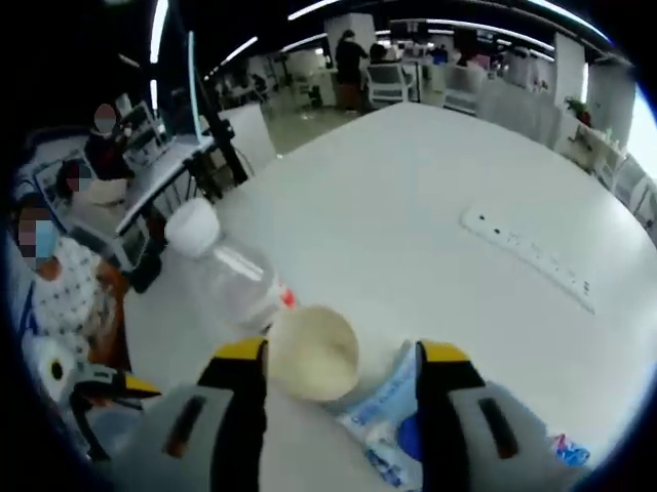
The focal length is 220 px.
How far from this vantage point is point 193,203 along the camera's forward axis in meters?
0.100

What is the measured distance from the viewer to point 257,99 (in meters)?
3.998

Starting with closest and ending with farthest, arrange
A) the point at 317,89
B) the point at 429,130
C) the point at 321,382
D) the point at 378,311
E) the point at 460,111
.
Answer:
the point at 321,382 < the point at 378,311 < the point at 429,130 < the point at 460,111 < the point at 317,89

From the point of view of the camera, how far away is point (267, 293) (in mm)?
137

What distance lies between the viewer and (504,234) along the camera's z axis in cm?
25.3

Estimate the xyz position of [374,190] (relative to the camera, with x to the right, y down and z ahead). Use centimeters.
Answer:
(6.3, -10.2, 36.2)

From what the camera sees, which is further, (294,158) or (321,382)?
(294,158)

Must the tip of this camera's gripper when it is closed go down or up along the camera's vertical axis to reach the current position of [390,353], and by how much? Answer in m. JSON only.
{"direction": "down", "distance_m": 0.051}

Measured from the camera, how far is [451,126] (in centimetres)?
51.8

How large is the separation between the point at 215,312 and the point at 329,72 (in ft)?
13.429

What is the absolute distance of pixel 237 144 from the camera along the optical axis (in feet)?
4.847

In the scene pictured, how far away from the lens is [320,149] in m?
0.511

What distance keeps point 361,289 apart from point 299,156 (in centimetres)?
40.4

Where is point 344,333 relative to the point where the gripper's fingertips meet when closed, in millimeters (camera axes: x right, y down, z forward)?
(-7, 2, 10)

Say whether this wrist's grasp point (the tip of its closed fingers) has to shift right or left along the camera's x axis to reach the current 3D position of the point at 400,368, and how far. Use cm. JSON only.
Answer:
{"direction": "right", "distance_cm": 4.4}

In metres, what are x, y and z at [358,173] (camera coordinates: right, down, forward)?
(0.040, -0.148, 0.404)

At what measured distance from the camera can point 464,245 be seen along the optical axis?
0.846 feet

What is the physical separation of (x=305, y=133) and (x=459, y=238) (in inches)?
115.21

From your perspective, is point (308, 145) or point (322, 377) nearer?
point (322, 377)

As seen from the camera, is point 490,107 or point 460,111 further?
point 460,111

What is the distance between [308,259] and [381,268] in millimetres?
98

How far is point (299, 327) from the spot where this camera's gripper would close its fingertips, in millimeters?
45

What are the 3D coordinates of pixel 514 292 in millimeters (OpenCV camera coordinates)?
(221, 55, 198)

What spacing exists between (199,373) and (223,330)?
0.073 meters

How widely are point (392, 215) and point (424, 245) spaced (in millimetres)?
72

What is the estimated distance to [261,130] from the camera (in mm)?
1575

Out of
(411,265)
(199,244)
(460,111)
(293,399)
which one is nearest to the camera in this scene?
(199,244)
